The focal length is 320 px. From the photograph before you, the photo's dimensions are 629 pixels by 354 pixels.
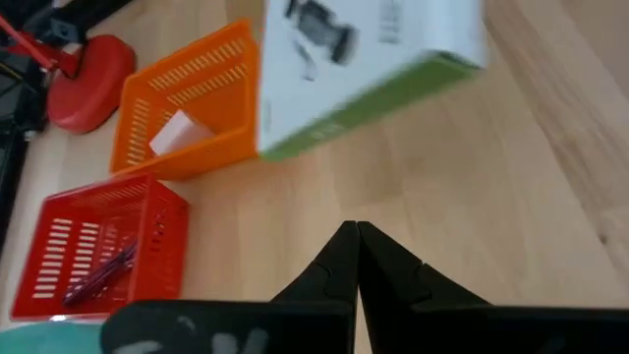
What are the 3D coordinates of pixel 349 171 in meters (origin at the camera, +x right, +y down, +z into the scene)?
(0.025, -0.007, 0.248)

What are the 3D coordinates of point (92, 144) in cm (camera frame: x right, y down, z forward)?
(-29.6, -4.8, 41.6)

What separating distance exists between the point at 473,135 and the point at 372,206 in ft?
0.28

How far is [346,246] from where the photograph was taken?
83 mm

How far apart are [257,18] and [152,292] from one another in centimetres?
29.8

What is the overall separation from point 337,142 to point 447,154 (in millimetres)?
85

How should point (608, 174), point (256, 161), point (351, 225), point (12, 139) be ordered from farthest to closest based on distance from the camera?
point (12, 139) > point (256, 161) > point (608, 174) > point (351, 225)

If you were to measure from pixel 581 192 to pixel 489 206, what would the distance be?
0.159ft

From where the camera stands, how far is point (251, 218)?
27.2cm

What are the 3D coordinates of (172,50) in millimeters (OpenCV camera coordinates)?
(-186, -167, 406)

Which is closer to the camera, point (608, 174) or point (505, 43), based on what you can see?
point (608, 174)

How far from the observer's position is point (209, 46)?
28.9cm

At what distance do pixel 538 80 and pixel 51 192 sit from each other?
1.801ft

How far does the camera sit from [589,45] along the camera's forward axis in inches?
8.10

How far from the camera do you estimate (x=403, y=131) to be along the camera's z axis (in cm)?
24.0

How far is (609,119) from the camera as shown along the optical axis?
189 mm

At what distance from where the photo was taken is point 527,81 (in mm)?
214

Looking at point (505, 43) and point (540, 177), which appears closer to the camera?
point (540, 177)

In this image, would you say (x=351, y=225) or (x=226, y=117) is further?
(x=226, y=117)

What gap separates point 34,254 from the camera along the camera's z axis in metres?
0.30

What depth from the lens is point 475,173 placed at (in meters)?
0.21

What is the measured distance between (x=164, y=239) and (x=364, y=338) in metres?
0.18

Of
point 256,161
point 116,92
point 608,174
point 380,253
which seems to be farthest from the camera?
point 116,92
